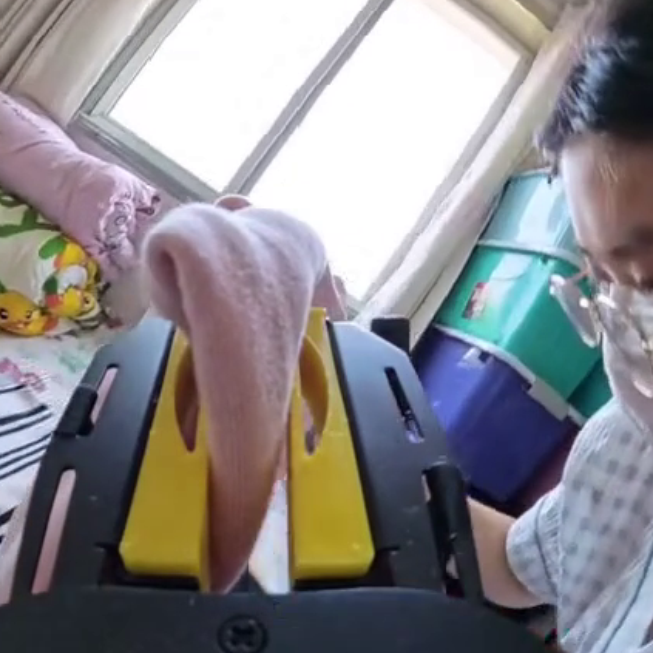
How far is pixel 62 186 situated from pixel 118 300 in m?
0.558

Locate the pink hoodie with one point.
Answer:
(240, 328)

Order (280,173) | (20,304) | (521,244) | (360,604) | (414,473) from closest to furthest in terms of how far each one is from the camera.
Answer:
(360,604)
(414,473)
(20,304)
(521,244)
(280,173)

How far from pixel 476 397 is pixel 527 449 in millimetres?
229

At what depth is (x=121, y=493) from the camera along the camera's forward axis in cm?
6.7

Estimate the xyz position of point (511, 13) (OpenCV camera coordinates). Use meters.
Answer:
(0.903, -1.385, 1.580)

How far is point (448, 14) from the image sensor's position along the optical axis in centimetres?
163.8

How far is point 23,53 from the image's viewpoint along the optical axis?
1.118 m

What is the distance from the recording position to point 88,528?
6.1 centimetres

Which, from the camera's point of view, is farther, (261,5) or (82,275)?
(261,5)

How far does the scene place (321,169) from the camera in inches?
65.74

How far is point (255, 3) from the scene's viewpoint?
4.964ft

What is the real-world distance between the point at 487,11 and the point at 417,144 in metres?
0.799

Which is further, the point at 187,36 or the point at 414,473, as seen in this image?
the point at 187,36

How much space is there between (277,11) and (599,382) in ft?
5.943

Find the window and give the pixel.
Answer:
[312, 67]

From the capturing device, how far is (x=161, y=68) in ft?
4.939

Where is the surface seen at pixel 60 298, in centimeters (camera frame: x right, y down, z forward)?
(-66.3, -6.4, 95.1)

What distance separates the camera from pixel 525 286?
110.4 centimetres
